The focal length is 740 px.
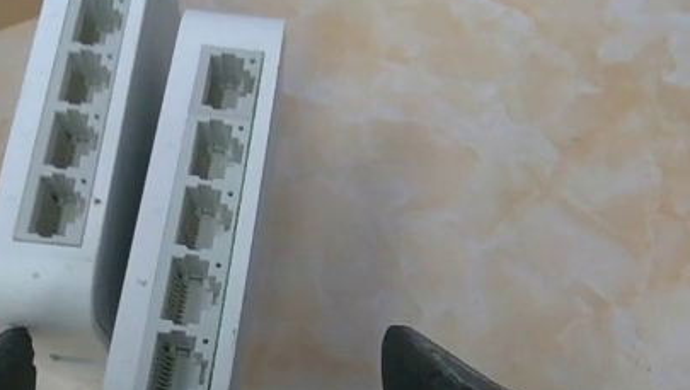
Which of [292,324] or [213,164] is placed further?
[292,324]

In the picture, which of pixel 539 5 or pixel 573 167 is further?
pixel 539 5

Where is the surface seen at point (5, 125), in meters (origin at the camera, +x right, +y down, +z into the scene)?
(-0.104, -0.022, 0.215)

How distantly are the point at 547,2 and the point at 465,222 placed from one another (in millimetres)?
86

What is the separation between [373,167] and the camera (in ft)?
0.74

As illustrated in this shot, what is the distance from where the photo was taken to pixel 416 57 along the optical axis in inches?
9.56

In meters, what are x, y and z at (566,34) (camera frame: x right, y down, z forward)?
(0.069, -0.051, 0.253)

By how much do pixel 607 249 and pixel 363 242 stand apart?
69 mm

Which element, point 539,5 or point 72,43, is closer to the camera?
point 72,43

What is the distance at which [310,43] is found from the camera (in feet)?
0.79

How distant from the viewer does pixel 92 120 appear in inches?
5.55

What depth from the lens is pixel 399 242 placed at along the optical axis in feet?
0.71

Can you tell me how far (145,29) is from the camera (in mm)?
156

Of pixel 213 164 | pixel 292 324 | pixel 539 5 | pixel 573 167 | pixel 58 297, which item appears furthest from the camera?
pixel 539 5

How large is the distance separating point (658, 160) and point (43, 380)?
0.622 feet

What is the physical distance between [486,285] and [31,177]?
5.10 inches

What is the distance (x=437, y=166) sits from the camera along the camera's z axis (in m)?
0.23

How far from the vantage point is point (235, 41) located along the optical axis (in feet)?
0.50

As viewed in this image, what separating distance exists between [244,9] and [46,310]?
0.14 metres

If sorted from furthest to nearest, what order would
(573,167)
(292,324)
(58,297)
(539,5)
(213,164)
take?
(539,5) > (573,167) > (292,324) > (213,164) > (58,297)

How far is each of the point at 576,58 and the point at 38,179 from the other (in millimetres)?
178

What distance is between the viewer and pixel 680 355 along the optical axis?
0.695 feet

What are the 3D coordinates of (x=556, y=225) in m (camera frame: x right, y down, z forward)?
(0.060, 0.009, 0.224)
